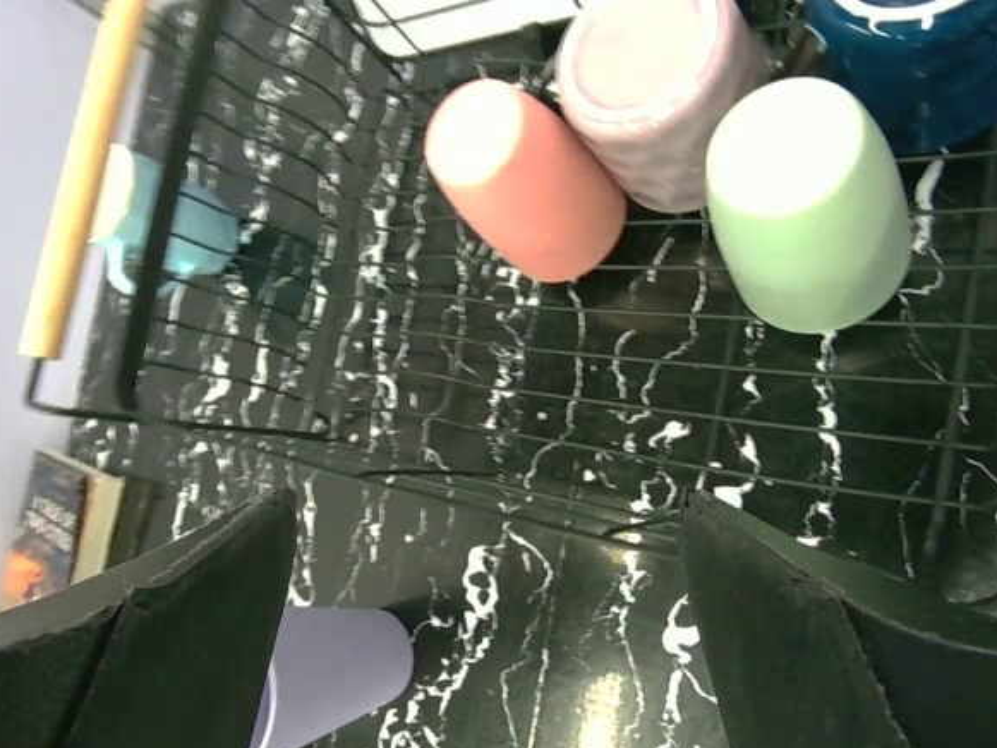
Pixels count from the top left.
Would a robot that believes the pale green cup at (809, 205) is further right than the salmon pink cup at (525, 180) in this view be mistaken?
[A] yes
[B] no
[B] no
Which half, top or bottom, does the mauve cup at (654, 78) occupy after the frame is given a three-quarter turn clockwise?
[A] bottom
[B] top
[B] top
Would pushing the mauve cup at (654, 78) to the right, as seen from the camera, move it toward the pale green cup at (809, 205)?
[A] no
[B] yes
[B] yes
If a level laser beam moves downward across the image from its top, which of the pale green cup at (809, 205) or the mauve cup at (654, 78) does it cross first?
[A] the pale green cup
[B] the mauve cup
[B] the mauve cup
